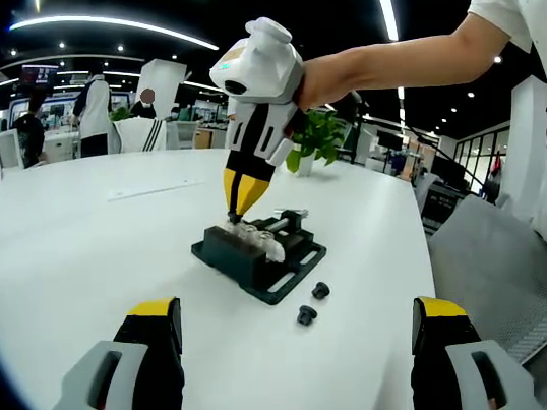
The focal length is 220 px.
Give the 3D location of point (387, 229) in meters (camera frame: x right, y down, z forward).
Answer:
(0.290, 0.061, 0.489)

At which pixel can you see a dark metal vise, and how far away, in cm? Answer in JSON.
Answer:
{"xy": [284, 273], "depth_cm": 26.0}

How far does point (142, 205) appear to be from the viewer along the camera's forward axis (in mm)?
390

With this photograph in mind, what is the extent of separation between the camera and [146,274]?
212mm

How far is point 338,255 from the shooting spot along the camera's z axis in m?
0.333

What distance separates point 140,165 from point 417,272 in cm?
86.9

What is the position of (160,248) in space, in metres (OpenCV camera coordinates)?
(-0.159, 0.059, 0.266)

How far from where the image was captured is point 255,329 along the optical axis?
0.575ft

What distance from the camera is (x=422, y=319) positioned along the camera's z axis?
6.9 centimetres

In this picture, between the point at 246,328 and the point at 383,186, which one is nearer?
the point at 246,328

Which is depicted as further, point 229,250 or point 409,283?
point 409,283

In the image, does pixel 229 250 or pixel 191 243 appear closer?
pixel 229 250

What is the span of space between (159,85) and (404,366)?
16.120 feet

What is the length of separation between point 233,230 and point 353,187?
74.6 centimetres

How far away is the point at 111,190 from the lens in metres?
0.419

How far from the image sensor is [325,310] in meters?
0.211

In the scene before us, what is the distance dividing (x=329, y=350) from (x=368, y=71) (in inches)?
11.44

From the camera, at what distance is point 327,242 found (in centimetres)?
37.4
